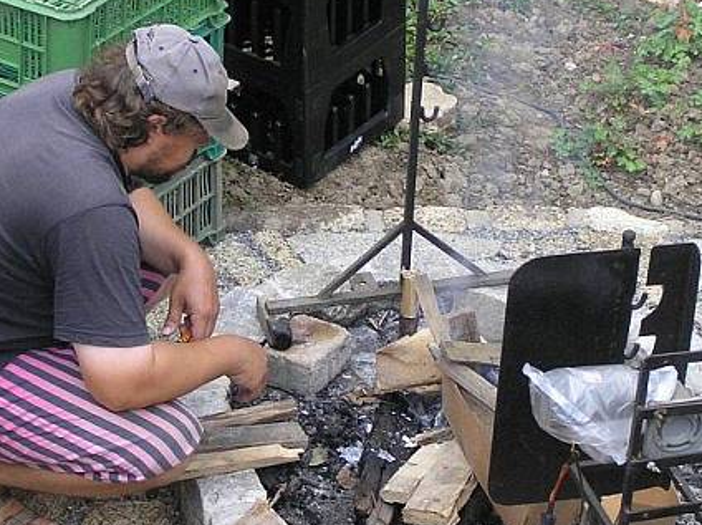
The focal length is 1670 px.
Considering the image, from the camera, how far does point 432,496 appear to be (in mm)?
4402

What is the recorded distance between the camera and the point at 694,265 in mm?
4047

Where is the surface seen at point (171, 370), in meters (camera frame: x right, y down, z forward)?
(-0.46, 0.28, 4.28)

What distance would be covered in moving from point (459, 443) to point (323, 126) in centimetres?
200

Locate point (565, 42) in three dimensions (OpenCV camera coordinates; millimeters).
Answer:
(937, -963, 7251)

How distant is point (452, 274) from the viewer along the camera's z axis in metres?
5.41

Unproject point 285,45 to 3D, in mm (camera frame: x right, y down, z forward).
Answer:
(-235, -780, 5995)

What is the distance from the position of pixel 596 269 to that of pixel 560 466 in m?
0.53

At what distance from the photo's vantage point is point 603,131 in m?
6.65

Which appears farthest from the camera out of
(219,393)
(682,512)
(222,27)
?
(222,27)

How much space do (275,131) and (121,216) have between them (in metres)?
2.24

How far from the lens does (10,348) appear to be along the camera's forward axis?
14.3ft

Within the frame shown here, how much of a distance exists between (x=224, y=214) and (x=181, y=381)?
1832mm

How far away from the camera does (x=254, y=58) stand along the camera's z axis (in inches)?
240

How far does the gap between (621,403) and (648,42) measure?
339 centimetres

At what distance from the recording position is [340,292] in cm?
522

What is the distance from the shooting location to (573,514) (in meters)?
4.26

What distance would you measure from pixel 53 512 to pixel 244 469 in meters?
0.61

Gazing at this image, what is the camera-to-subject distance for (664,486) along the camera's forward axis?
4.14 m

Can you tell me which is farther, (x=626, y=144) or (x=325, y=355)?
(x=626, y=144)

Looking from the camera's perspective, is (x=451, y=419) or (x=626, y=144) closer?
(x=451, y=419)

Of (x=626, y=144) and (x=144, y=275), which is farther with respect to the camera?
(x=626, y=144)

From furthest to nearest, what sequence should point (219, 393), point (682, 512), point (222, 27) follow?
1. point (222, 27)
2. point (219, 393)
3. point (682, 512)
